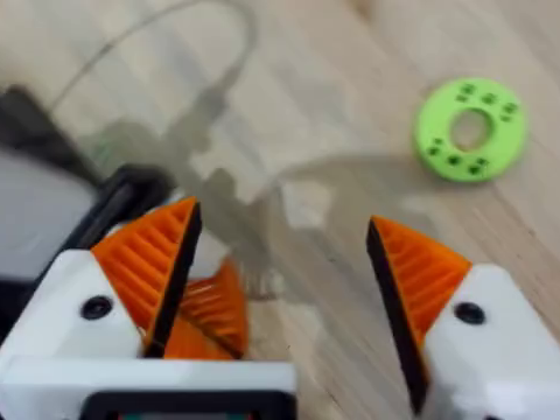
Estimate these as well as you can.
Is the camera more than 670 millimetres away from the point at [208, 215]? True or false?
False.
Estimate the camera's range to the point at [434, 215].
393 millimetres.
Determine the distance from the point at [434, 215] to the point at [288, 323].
173 millimetres.
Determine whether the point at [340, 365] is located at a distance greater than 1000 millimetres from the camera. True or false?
False.
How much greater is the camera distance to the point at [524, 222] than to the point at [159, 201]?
137 millimetres.
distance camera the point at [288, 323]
421 millimetres.
